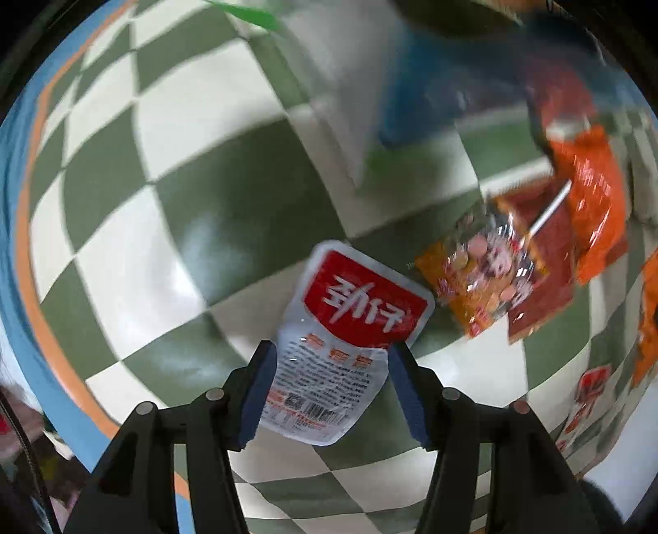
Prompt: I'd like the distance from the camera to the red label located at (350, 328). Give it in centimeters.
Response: 12.0 cm

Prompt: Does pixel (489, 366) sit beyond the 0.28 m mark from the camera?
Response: no

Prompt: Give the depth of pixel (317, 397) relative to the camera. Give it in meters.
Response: 0.126 m

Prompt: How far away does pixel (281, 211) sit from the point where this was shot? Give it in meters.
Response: 0.110 m

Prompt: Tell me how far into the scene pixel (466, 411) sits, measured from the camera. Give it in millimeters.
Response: 61 mm

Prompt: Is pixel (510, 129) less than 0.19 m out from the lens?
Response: yes

